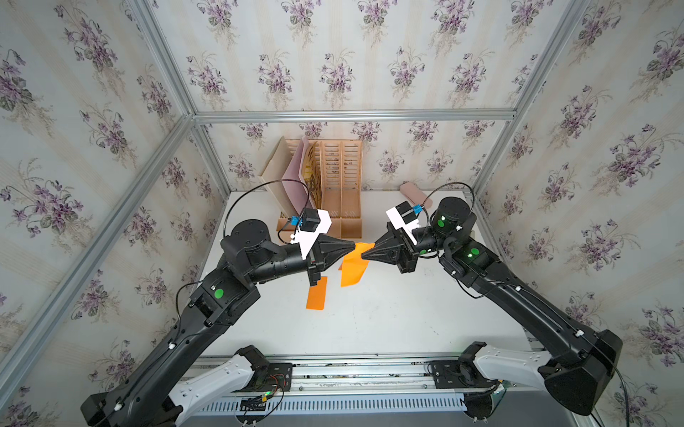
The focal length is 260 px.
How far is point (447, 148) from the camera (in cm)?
111.8
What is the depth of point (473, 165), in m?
1.18
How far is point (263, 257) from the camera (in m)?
0.42
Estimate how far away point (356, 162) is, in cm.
112.4
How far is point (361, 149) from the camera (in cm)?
111.6
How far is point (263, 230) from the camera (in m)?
0.41
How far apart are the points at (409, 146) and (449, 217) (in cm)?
70.1
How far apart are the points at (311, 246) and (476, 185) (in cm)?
107.1
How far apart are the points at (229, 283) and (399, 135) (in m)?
0.88
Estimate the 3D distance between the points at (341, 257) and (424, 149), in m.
0.80
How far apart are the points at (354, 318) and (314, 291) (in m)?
0.17
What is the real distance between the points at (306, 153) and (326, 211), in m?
0.58
